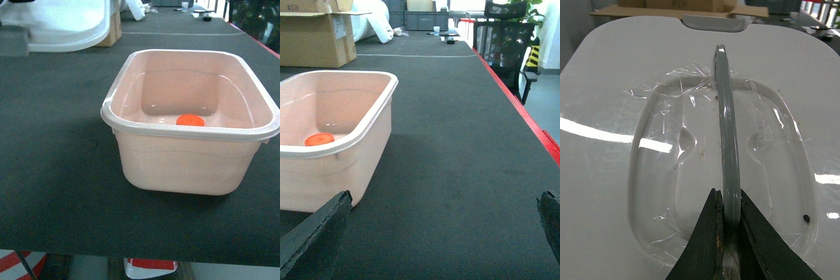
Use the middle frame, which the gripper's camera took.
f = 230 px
### Could you work out how far sideways the hand needs to shift to line up with the box at x=371, y=111?
8.8 cm to the left.

### What left-right shift would put the TCP in line with the capacitor at x=320, y=139?
18.9 cm to the left.

